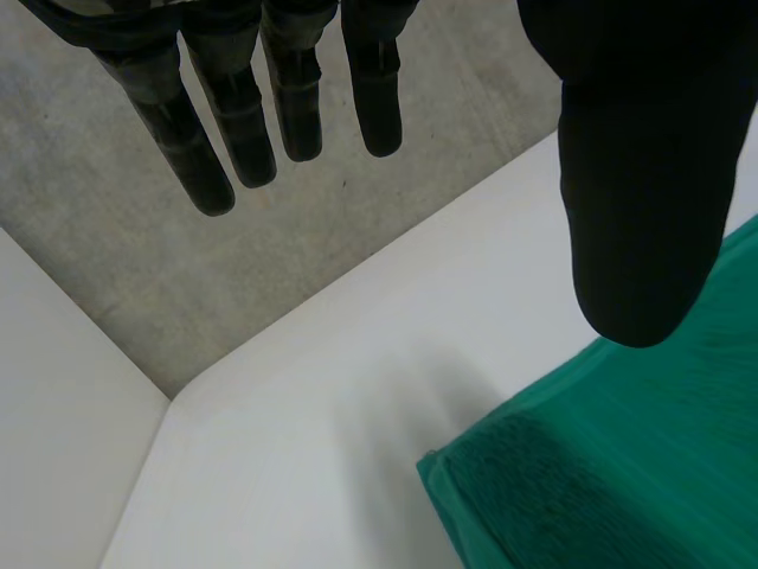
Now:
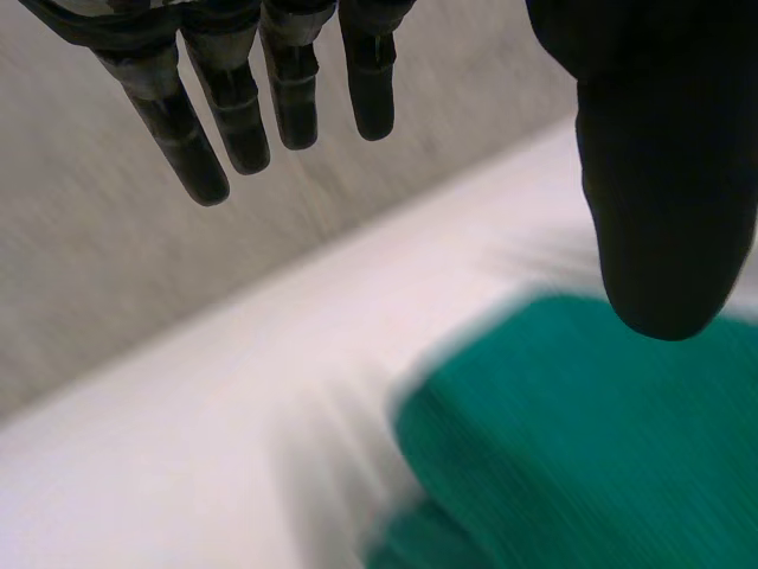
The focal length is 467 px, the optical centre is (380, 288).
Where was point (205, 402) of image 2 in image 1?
[441, 318]
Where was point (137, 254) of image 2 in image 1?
[312, 189]
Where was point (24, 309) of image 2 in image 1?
[213, 256]
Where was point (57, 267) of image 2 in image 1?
[239, 209]
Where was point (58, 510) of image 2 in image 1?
[311, 435]
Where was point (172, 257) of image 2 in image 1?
[346, 190]
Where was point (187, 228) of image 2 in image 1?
[359, 155]
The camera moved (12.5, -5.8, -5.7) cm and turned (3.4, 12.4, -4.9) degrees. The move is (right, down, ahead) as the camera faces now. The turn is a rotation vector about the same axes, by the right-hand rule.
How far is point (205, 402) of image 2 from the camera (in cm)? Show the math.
Same point in image 1: (441, 318)
Lens distortion: small
With the camera's turn undone = (441, 318) rotated by (-3.4, -12.4, 4.9) degrees = (336, 347)
Shift in x = 336 - 205 = 131 px
Pixels from centre = 336 - 380 = -44 px
Depth = (focal length * move right - pixels from centre * move ahead) / shift = (467 * 12.5 - (-44) * (-5.7)) / 131 = (5837.5 - 250.8) / 131 = 5586.7 / 131 = 42.6 cm
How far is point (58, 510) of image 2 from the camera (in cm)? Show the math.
Same point in image 1: (311, 435)
Lens distortion: small
With the camera's turn undone = (311, 435) rotated by (-3.4, -12.4, 4.9) degrees = (185, 465)
Shift in x = 185 - 58 = 127 px
Pixels from centre = 185 - 380 = -195 px
Depth = (focal length * move right - pixels from centre * move ahead) / shift = (467 * 12.5 - (-195) * (-5.7)) / 127 = (5837.5 - 1111.5) / 127 = 4726 / 127 = 37.2 cm
